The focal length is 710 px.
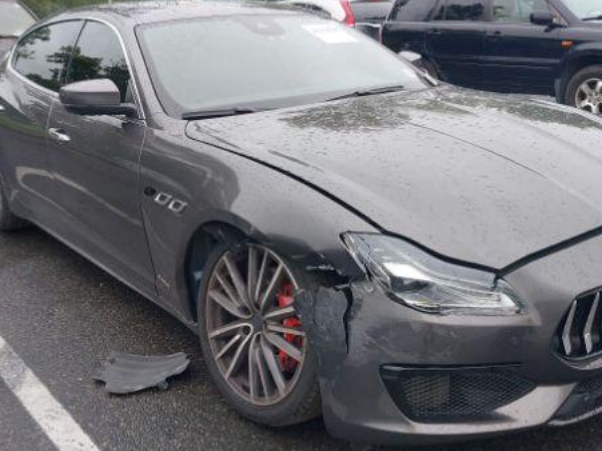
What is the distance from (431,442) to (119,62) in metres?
2.37

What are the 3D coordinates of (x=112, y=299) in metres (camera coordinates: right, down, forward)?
(-1.05, 0.42, 4.04)

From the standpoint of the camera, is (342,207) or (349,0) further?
(349,0)

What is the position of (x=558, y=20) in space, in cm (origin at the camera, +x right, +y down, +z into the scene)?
(303, -241, 812)

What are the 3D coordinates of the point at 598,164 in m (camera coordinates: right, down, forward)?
(1.16, -0.24, 2.68)

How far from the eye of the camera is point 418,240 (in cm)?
217

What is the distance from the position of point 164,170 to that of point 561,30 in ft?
21.6

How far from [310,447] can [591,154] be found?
1.59 metres

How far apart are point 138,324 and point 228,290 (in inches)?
44.8

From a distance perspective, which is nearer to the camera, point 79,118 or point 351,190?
point 351,190

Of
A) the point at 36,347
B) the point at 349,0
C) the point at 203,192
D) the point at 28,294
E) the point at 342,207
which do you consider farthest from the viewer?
the point at 349,0

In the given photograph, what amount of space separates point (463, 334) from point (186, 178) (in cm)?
133

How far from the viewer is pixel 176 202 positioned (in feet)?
9.50

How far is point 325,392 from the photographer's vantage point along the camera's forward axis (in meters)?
2.31

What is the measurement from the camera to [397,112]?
323 cm

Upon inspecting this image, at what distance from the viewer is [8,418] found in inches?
116

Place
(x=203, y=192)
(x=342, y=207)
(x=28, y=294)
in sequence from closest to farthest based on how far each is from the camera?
(x=342, y=207), (x=203, y=192), (x=28, y=294)

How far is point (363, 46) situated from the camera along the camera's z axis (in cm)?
412

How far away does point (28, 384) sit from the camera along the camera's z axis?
3199mm

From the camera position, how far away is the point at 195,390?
306 centimetres

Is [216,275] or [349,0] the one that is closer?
[216,275]

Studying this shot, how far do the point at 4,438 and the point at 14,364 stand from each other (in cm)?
62

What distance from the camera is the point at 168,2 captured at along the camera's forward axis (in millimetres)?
4209
